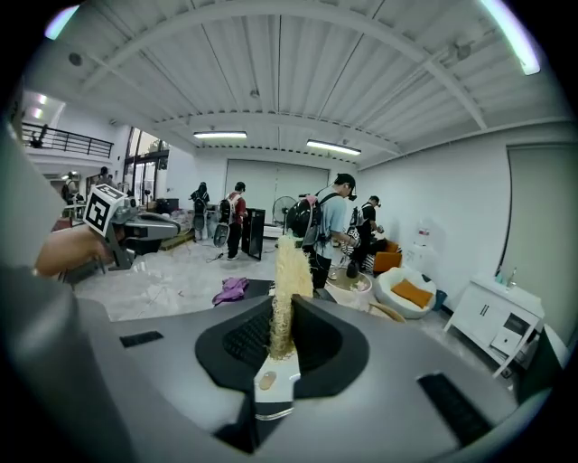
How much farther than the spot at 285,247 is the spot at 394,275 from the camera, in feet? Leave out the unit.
5.8

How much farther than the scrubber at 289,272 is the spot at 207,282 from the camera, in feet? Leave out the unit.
5.5

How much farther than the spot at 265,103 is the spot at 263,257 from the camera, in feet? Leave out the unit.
4.1

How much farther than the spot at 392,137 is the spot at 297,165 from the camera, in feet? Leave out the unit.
6.9

